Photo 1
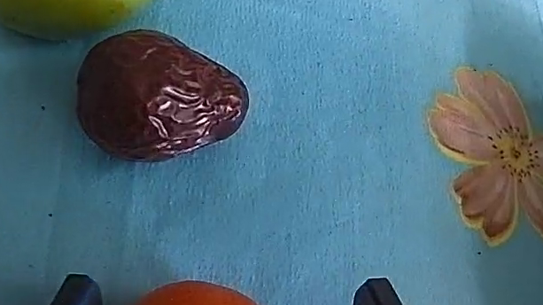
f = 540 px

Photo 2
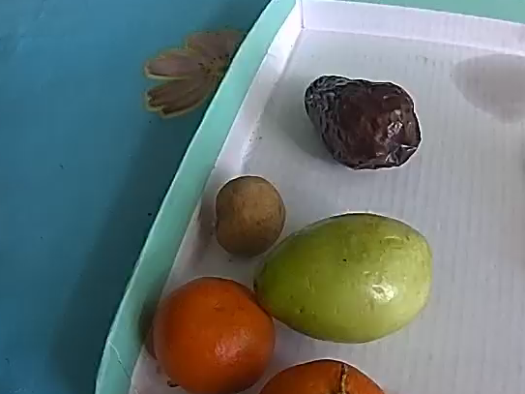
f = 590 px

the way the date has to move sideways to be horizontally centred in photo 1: right.
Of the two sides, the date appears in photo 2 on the right.
